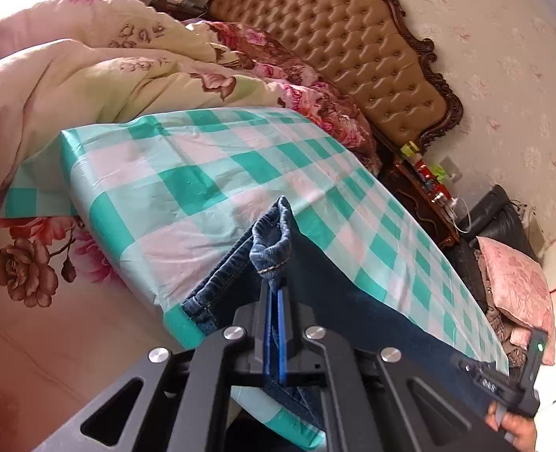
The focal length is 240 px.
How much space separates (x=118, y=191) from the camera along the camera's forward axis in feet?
0.58

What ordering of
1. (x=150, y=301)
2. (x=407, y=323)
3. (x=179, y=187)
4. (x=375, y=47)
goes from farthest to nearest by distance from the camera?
1. (x=375, y=47)
2. (x=407, y=323)
3. (x=179, y=187)
4. (x=150, y=301)

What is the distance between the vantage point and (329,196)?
1.279 feet

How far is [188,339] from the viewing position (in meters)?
0.15

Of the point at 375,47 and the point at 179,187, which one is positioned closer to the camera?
the point at 179,187

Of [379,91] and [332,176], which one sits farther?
[379,91]

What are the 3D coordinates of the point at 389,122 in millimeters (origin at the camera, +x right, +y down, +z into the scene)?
(683, -639, 1275)

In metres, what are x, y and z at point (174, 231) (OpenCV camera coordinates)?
(-0.086, 0.004, 0.188)

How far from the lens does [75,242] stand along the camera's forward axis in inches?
9.01

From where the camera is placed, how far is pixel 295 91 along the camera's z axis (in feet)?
2.27

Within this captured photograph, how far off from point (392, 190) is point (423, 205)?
0.609 feet

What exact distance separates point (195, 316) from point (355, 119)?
3.902ft

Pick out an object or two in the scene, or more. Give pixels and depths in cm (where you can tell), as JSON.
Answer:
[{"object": "checked bench", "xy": [183, 172], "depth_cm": 23.6}, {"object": "pants", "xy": [273, 231]}]

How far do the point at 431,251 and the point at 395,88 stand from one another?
3.728 feet

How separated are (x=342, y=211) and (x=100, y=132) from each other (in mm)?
362

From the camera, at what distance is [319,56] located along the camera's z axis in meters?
1.29

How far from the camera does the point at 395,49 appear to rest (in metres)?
1.04

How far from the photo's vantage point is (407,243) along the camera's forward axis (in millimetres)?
470
